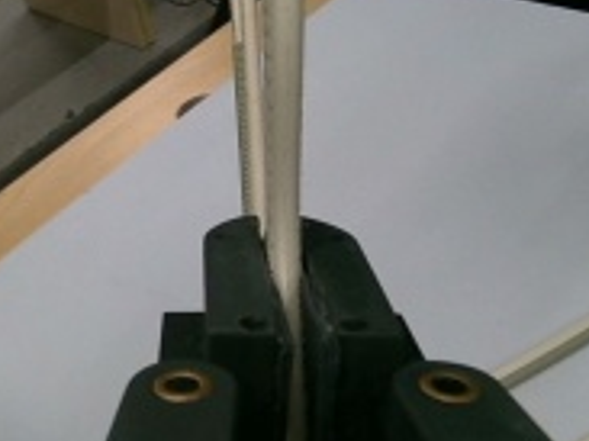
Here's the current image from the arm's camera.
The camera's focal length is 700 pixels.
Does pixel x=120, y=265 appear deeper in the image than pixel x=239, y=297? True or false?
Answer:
true
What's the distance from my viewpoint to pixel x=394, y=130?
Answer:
556 mm
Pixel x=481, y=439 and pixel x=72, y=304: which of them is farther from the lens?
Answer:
pixel x=72, y=304
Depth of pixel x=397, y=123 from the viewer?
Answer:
562 mm
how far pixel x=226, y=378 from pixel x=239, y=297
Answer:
15 mm
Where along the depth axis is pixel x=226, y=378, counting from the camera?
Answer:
73 mm
